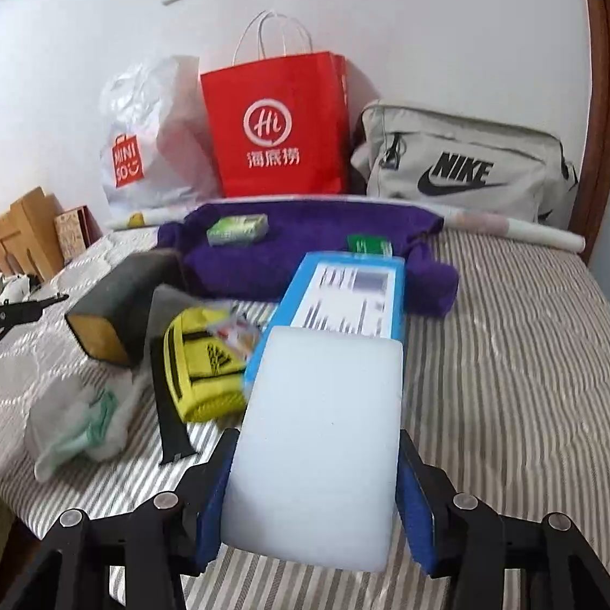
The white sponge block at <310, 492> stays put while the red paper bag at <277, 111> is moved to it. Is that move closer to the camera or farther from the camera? closer
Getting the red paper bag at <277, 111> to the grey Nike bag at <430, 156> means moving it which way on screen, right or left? right
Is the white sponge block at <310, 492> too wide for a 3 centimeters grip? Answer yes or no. yes
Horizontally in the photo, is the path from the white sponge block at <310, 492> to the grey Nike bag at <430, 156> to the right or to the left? right
